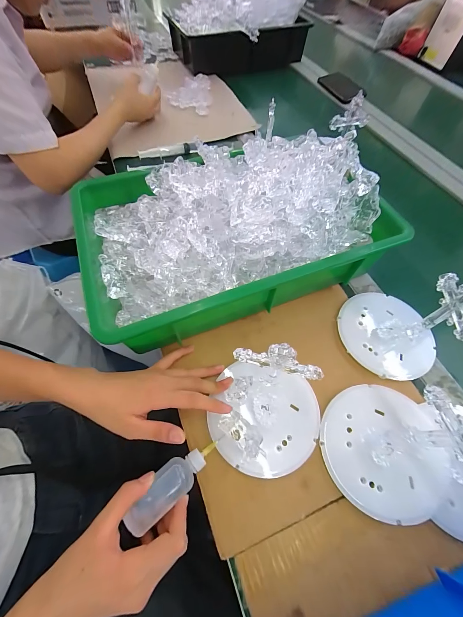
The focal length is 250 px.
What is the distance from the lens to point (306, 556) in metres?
0.241

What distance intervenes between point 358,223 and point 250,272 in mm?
188

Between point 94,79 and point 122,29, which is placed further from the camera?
point 94,79

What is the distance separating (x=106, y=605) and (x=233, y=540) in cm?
11.1

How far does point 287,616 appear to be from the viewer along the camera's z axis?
8.70 inches

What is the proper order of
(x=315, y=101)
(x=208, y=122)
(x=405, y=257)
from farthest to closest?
(x=405, y=257) → (x=315, y=101) → (x=208, y=122)

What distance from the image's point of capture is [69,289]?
0.642 m

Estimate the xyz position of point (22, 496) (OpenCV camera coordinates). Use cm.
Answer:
(-24.7, 22.2, 29.4)

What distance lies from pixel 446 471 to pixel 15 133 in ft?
2.440

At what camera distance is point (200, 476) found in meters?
0.268

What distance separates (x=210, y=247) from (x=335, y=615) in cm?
39.0

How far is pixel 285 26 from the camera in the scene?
29.28 inches

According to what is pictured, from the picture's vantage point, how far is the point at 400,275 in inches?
43.60

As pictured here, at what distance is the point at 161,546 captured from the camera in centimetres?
20.5

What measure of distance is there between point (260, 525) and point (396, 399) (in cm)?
20.7

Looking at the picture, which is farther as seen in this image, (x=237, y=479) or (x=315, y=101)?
(x=315, y=101)

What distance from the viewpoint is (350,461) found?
27.1 cm

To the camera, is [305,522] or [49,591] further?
[305,522]

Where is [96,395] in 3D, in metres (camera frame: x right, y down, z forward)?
(-0.137, 0.088, 0.252)

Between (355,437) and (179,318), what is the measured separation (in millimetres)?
239

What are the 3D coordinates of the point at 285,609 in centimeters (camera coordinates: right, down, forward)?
(4.8, 27.0, 22.3)

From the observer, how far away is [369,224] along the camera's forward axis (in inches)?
14.46

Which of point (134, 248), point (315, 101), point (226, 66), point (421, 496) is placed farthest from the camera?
point (226, 66)
